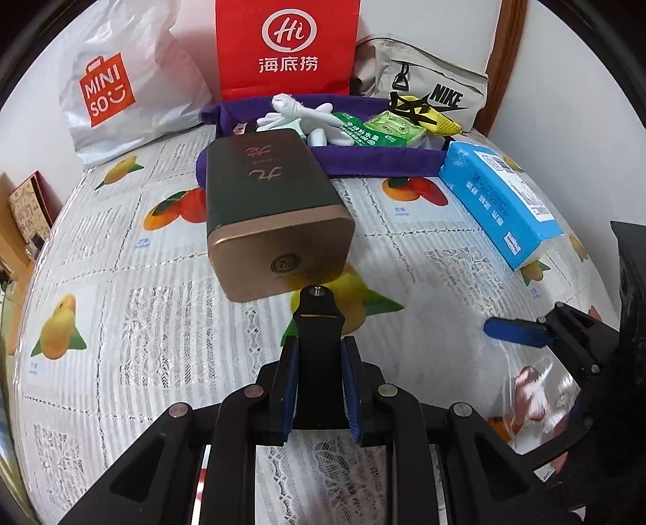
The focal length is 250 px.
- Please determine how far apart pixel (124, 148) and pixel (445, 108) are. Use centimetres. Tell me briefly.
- 59.7 cm or so.
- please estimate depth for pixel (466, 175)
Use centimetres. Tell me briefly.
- That's 22.6 cm.
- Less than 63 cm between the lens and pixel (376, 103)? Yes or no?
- Yes.
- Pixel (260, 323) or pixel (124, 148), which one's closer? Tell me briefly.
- Pixel (260, 323).
